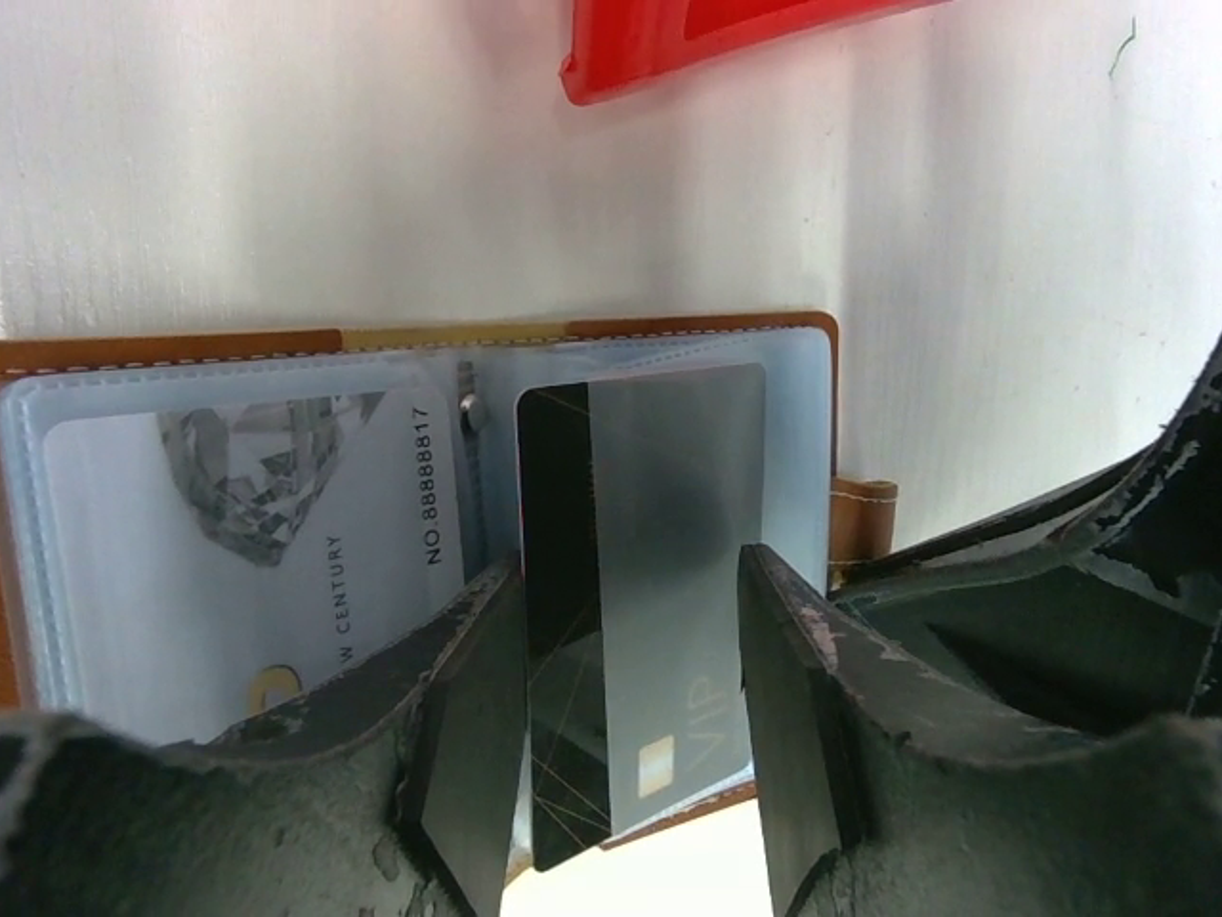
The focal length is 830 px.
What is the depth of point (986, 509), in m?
0.194
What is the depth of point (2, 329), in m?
0.113
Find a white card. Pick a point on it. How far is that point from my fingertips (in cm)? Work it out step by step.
Where the fingertips would meet: pixel (634, 564), depth ~ 14.9 cm
White card: pixel (252, 524), depth ~ 10.5 cm
Ahead = object depth - fingertip depth = 10.5 - 14.9 = -4.4 cm
Right of the fingertips ~ -4.8 cm
Down from the fingertips ~ -1.1 cm
Straight-line distance = sqrt(ahead**2 + right**2 + down**2) = sqrt((-4.4)**2 + (-4.8)**2 + (-1.1)**2) = 6.6 cm
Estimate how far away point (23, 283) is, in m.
0.113
